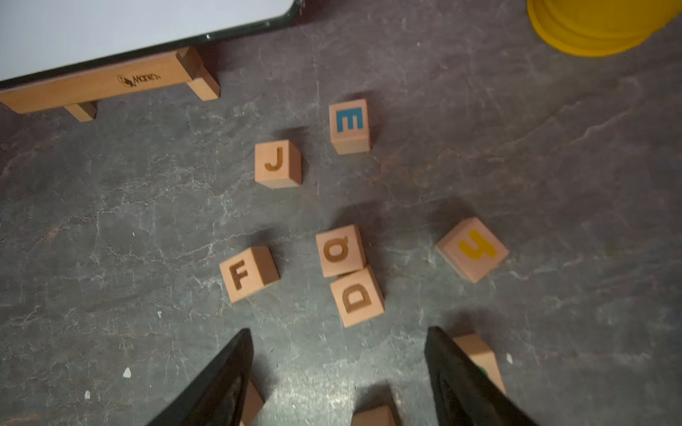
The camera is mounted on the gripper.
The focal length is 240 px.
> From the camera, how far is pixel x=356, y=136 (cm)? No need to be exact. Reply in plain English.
The distance from the camera to pixel x=356, y=136 is 18 centimeters.
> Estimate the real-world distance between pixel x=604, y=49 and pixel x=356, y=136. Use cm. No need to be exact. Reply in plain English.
Taking depth into account, pixel x=604, y=49 and pixel x=356, y=136 are 19 centimeters apart.
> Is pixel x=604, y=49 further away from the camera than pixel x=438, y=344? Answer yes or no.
Yes
